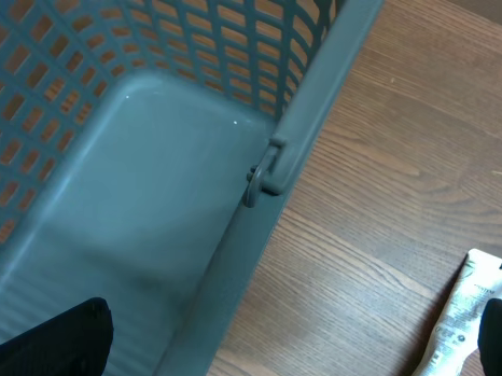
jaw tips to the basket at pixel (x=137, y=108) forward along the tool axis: 0.35 meters.
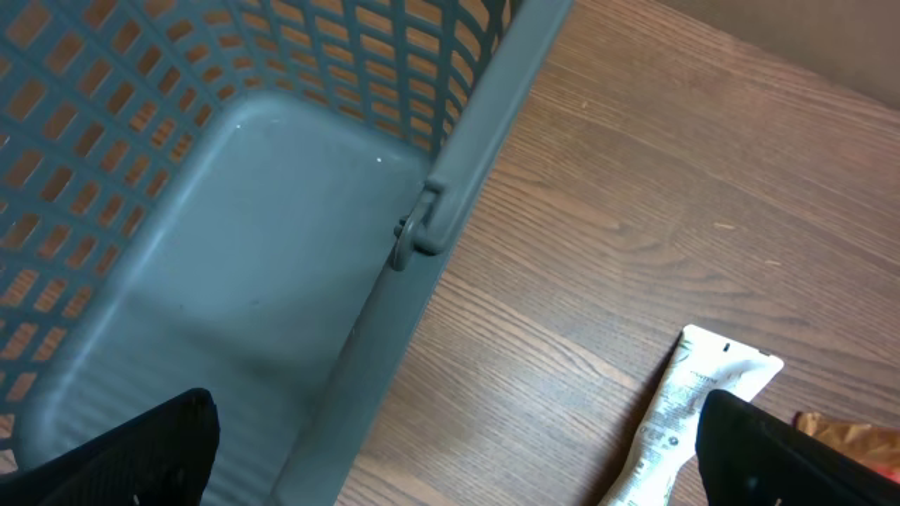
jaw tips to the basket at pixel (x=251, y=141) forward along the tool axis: 0.35 meters.
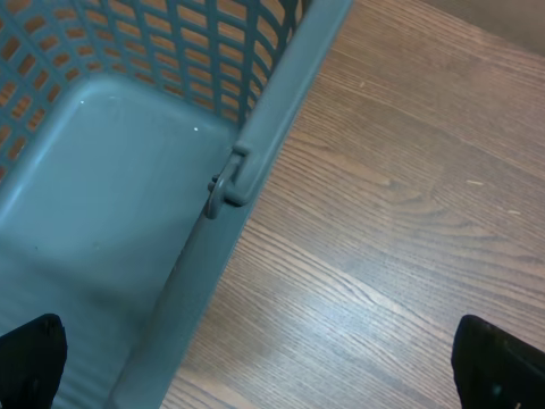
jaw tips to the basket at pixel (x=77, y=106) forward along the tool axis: 0.35 meters.
